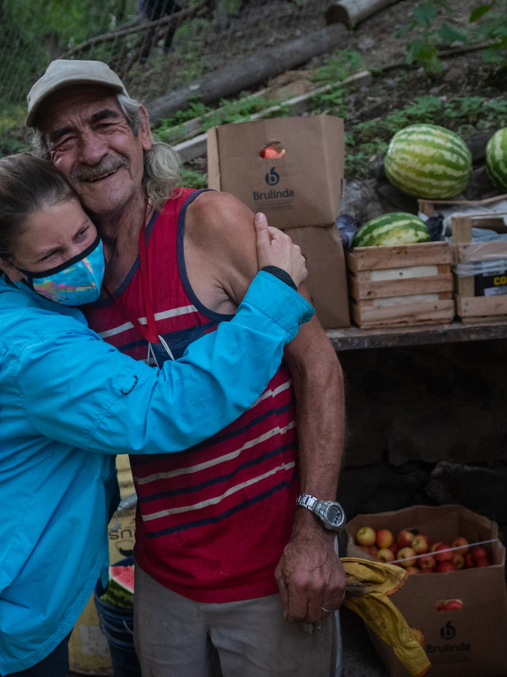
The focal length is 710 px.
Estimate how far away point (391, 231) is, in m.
3.314
